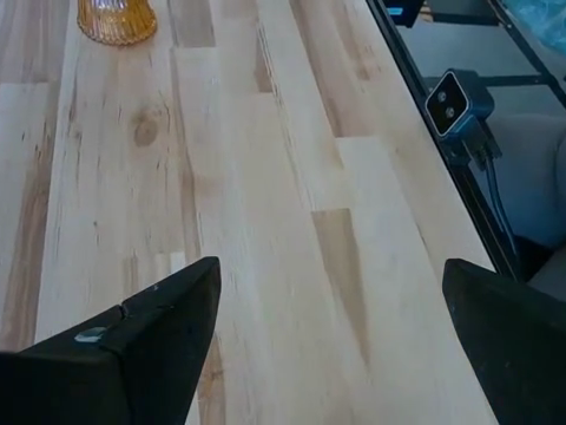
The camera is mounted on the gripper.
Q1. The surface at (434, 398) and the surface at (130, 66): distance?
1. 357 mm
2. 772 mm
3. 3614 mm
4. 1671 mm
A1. 1.

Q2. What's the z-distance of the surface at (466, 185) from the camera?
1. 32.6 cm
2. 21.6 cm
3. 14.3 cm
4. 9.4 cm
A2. 1.

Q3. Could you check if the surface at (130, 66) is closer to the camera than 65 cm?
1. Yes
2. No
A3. 1.

